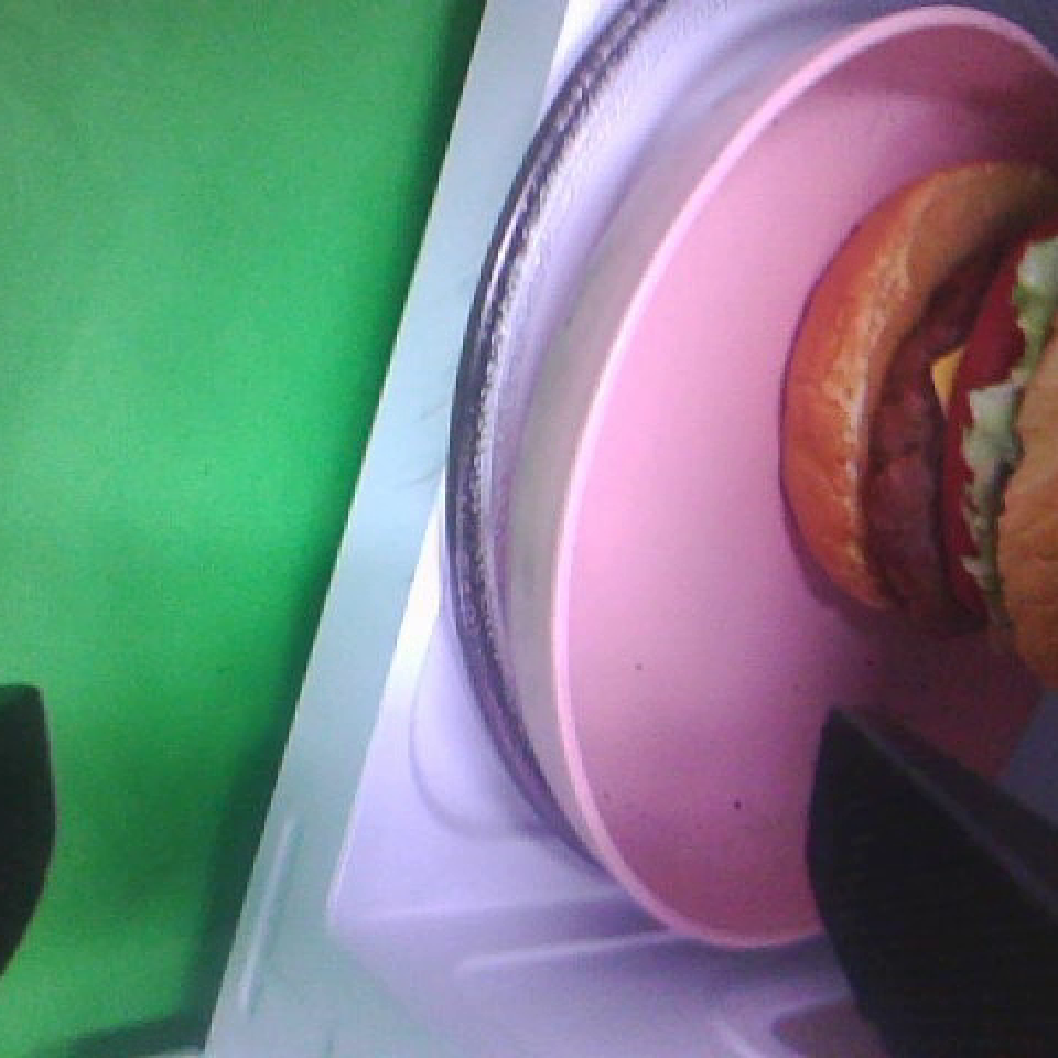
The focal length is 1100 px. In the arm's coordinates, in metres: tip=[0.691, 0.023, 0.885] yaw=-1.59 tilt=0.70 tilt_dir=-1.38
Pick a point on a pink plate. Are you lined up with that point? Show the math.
Pink plate: at (682, 649)
Going straight down, the gripper lands at: (42, 548)
Offset right in the picture ≈ 0.117 m
Offset up in the picture ≈ -0.032 m
Picture right, in the arm's axes = (cos(yaw), sin(yaw)) = (cos(-1.59), sin(-1.59)) = (-0.019, -1.000)
Picture up, in the arm's axes = (-sin(yaw), cos(yaw)) = (1.000, -0.019)
Move = offset right × picture right + offset up × picture up = 0.117 × (-0.019, -1.000) + (-0.032) × (1.000, -0.019) = (-0.034, -0.116) m
Goal = tip + move = (0.691, 0.023) + (-0.034, -0.116) = (0.657, -0.093) m
Length of the move = √((-0.034)² + (-0.116)²) = 0.121 m
Lined up (within 0.02 m)? 0.121 ≥ 0.02, so no
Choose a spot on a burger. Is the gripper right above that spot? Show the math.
Burger: at (966, 386)
Going straight down, the gripper lands at: (42, 548)
Offset right in the picture ≈ 0.138 m
Offset up in the picture ≈ 0.029 m
Picture right, in the arm's axes = (cos(yaw), sin(yaw)) = (cos(-1.59), sin(-1.59)) = (-0.019, -1.000)
Picture up, in the arm's axes = (-sin(yaw), cos(yaw)) = (1.000, -0.019)
Move = offset right × picture right + offset up × picture up = 0.138 × (-0.019, -1.000) + 0.029 × (1.000, -0.019) = (0.026, -0.139) m
Goal = tip + move = (0.691, 0.023) + (0.026, -0.139) = (0.717, -0.116) m
Length of the move = √(0.026² + (-0.139)²) = 0.141 m
Lined up (within 0.02 m)? 0.141 ≥ 0.02, so no
